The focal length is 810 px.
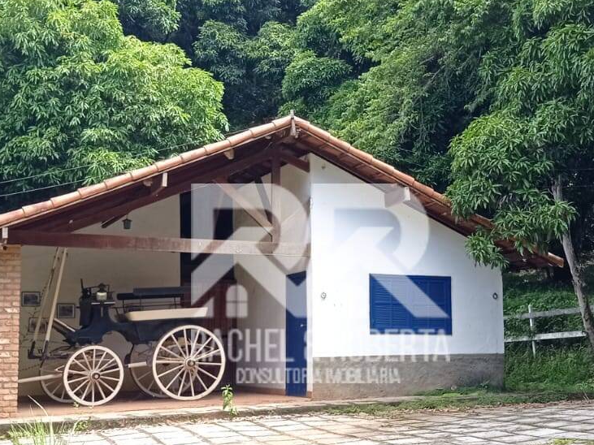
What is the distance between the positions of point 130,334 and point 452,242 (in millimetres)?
4375

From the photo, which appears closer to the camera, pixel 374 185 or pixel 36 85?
pixel 374 185

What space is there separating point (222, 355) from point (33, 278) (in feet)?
11.2

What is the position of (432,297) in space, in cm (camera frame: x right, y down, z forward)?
(177, 98, 1048)

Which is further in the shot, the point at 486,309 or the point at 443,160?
the point at 443,160

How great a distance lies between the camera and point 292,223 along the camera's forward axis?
34.9 feet

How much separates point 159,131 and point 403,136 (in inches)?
191

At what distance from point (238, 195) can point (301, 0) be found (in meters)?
10.4

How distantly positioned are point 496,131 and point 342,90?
7.32 m

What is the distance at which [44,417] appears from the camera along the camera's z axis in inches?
313

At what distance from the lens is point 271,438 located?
277 inches

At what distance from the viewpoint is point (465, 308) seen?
10647 millimetres

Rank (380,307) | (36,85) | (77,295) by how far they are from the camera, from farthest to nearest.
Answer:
(36,85)
(77,295)
(380,307)

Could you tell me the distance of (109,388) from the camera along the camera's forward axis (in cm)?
992

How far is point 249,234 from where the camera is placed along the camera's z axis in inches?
465

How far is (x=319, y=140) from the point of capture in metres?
9.87

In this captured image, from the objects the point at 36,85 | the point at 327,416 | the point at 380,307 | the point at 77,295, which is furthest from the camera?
the point at 36,85

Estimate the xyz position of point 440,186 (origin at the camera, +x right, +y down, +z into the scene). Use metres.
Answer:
(2.55, -0.62, 14.39)

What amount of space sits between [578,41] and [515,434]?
494 cm

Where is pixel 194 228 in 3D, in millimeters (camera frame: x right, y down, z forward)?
(-1525, 107, 12259)

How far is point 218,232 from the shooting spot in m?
12.4

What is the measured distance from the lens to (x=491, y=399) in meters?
9.24

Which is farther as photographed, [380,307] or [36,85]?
[36,85]
